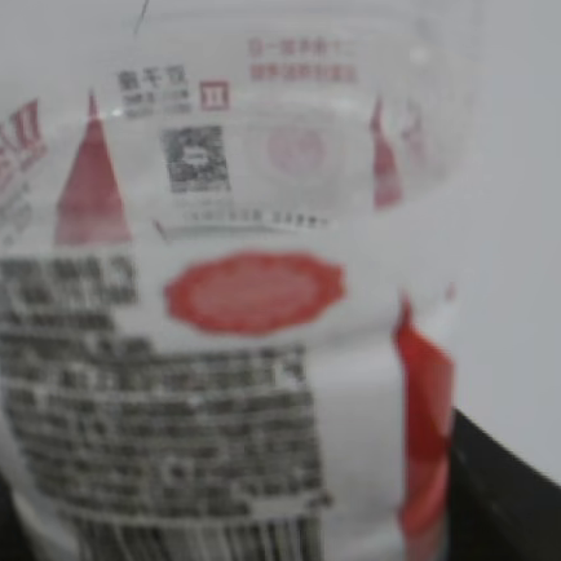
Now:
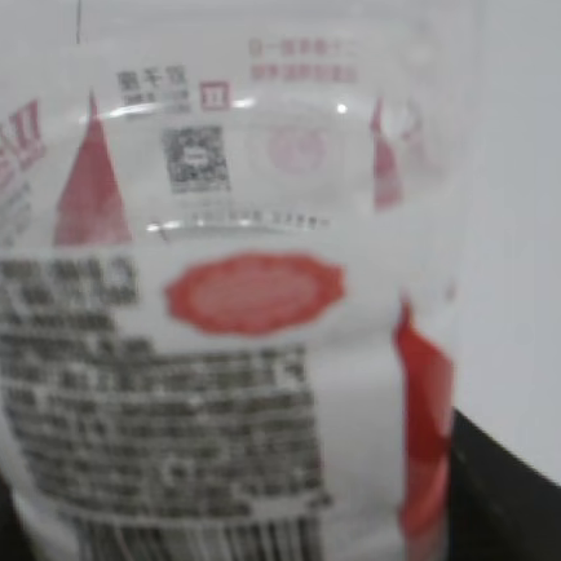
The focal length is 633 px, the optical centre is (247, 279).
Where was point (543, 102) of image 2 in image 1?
[501, 320]
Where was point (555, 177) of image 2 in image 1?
[501, 390]
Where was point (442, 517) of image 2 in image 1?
on the gripper
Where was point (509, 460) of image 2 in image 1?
on the gripper
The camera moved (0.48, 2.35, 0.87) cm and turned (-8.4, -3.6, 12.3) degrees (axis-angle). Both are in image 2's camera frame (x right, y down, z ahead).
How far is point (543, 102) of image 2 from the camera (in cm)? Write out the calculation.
In image 1: (501, 320)
Lens distortion: small
With the camera's turn undone = (501, 320) rotated by (8.4, 3.6, -12.3) degrees = (543, 166)
Parallax in y = 166 − 102 = 64 px
Pixels from centre = 166 − 279 = -113 px
Depth = (focal length × move down − pixels from centre × move ahead) ÷ parallax = (633 × 2.35 − (-113) × 0.87) ÷ 64 = (1487.55 − (-98.31)) ÷ 64 = 1585.86 ÷ 64 = 24.8 cm
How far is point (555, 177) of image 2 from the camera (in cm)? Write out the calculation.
In image 1: (501, 390)
Lens distortion: small
With the camera's turn undone = (501, 390) rotated by (8.4, 3.6, -12.3) degrees = (554, 237)
Parallax in y = 237 − 177 = 60 px
Pixels from centre = 237 − 279 = -42 px
Depth = (focal length × move down − pixels from centre × move ahead) ÷ parallax = (633 × 2.35 − (-42) × 0.87) ÷ 60 = (1487.55 − (-36.54)) ÷ 60 = 1524.09 ÷ 60 = 25.4 cm
